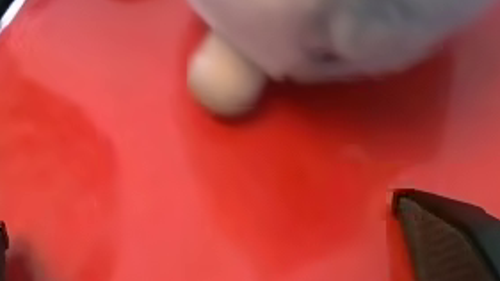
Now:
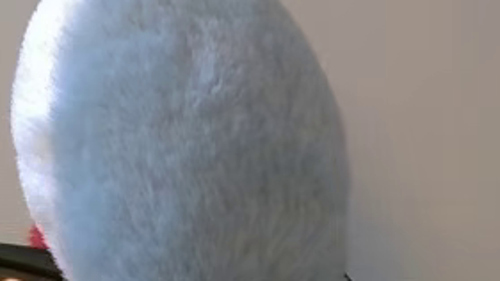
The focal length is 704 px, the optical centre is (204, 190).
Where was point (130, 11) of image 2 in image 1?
out of view
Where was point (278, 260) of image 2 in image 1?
moved
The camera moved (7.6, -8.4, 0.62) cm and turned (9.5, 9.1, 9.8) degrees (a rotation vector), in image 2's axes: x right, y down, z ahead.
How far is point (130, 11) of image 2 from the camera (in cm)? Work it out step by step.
Match in image 1: out of view, so can't triangulate
Depth ≈ 8.5 cm
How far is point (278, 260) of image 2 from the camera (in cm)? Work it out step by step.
Match in image 1: it moved, so can't triangulate
Depth ≈ 8.2 cm
